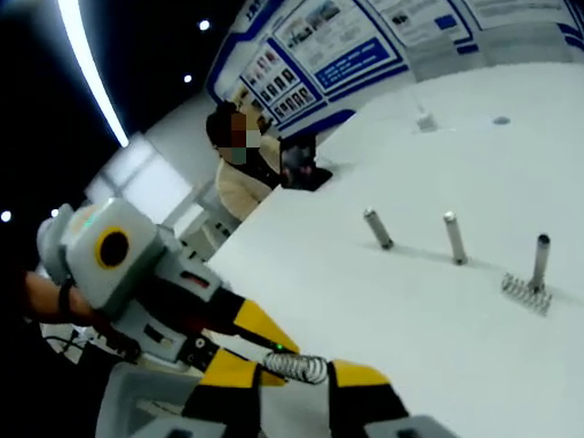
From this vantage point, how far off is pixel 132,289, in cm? Relative to the camera, pixel 132,289 sits at a depth of 14.2 cm.
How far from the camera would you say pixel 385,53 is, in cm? The z-distance from the camera to pixel 385,53 is 173.4 cm.
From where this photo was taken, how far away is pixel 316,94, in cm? The range from the camera to pixel 316,94 is 274.4 cm.
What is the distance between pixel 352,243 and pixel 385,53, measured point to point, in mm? The vector from pixel 352,243 to pixel 385,53 has a length of 2270 mm.
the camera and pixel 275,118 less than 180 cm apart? no
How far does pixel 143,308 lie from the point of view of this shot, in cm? The range from the camera to pixel 143,308 is 14.0 cm.
